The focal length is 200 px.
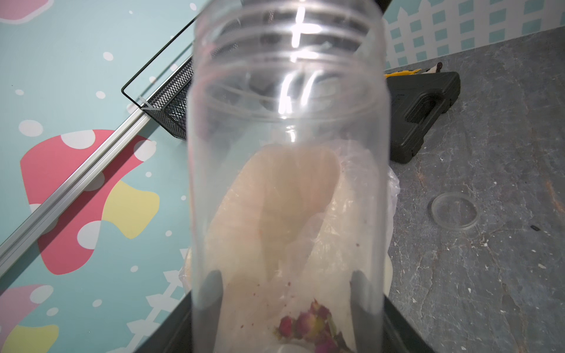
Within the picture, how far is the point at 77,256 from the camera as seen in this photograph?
40.4 centimetres

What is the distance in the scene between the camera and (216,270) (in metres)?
0.078

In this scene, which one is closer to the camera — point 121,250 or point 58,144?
point 58,144

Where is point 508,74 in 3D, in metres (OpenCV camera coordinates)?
(0.509, -0.206, 0.450)

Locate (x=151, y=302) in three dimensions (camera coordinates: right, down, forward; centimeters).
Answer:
(-33.7, 31.0, 49.6)

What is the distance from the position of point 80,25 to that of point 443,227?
2.512 ft

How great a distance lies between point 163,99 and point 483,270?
650mm

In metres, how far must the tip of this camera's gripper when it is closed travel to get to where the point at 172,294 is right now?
0.584

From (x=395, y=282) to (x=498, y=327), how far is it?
4.87 inches

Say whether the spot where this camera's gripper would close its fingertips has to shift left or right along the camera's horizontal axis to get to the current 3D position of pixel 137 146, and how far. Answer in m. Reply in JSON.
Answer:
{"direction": "left", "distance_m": 0.338}

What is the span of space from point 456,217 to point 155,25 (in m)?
0.724

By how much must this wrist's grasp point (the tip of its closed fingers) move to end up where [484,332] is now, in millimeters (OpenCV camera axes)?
(262, 150, 165)

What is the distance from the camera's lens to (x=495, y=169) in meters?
0.358

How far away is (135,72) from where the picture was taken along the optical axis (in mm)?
439

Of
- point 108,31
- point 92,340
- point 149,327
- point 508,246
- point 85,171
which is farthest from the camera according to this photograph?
point 149,327

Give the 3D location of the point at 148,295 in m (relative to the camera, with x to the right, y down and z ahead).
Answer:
(-0.340, 0.289, 0.490)

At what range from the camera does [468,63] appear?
0.536 m

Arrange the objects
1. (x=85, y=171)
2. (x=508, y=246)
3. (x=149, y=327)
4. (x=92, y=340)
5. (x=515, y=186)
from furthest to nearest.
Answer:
(x=149, y=327), (x=92, y=340), (x=85, y=171), (x=515, y=186), (x=508, y=246)

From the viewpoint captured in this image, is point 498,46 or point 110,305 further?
point 498,46

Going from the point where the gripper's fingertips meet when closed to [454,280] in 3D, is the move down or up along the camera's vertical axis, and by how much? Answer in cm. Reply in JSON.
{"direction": "down", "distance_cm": 10.8}

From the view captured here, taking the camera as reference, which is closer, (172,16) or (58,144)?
(58,144)

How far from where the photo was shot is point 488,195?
341 mm

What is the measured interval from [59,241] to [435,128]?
2.760ft

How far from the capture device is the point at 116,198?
435 millimetres

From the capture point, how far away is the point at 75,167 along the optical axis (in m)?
0.392

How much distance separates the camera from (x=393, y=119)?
481 mm

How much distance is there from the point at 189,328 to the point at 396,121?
52.7cm
